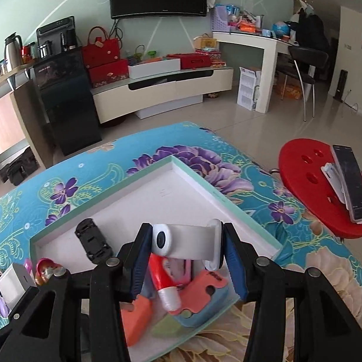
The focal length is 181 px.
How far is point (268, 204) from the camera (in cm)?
26.6
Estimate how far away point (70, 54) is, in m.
0.72
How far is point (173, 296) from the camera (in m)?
0.15
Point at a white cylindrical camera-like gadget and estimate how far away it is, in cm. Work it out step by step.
Position in the image: (186, 240)
Opposite edges: (151, 242), (221, 242)
Span in the image = 221 - 151 = 70 px
Physical span ~ 4.1 cm
Distance = focal length * physical span / span in the image = 181 * 4.1 / 70 = 10.6 cm
